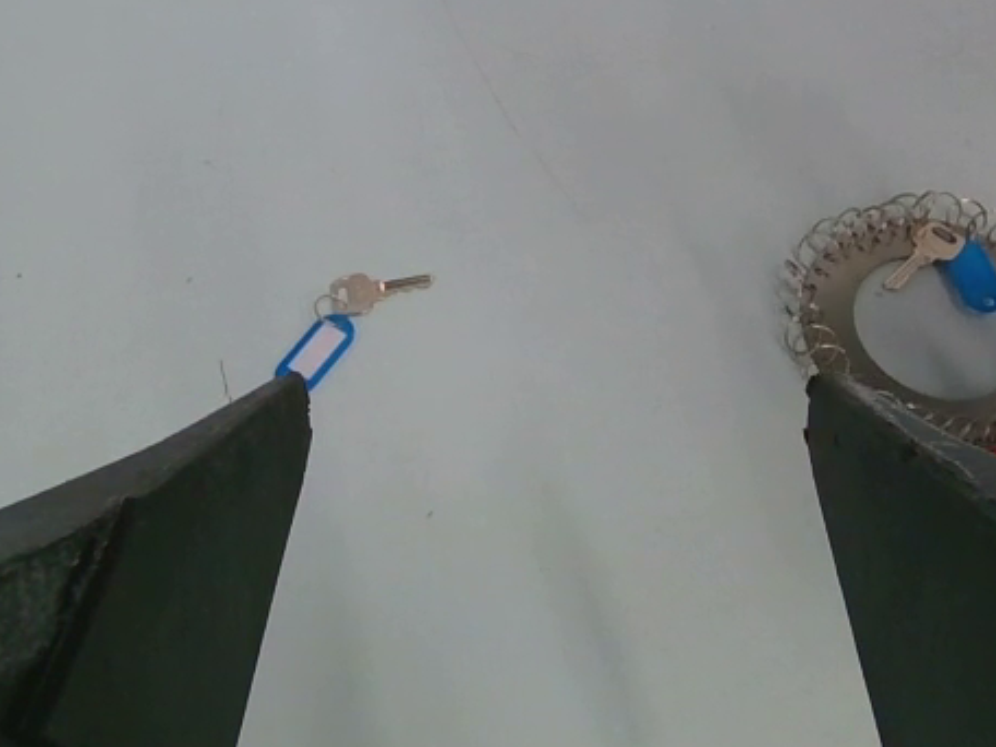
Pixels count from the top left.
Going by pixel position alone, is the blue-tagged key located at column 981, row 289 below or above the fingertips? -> The blue-tagged key located at column 981, row 289 appears above the fingertips in the shot.
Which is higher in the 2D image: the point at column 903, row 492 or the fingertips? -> The fingertips are higher in the 2D image.
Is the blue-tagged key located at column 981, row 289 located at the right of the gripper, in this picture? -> Yes.
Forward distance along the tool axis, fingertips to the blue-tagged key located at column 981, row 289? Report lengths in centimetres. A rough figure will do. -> 20 centimetres or so.
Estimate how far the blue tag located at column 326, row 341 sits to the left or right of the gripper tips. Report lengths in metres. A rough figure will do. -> Roughly 0.12 metres to the left.
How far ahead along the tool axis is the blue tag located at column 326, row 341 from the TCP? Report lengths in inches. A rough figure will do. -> 7 inches forward.
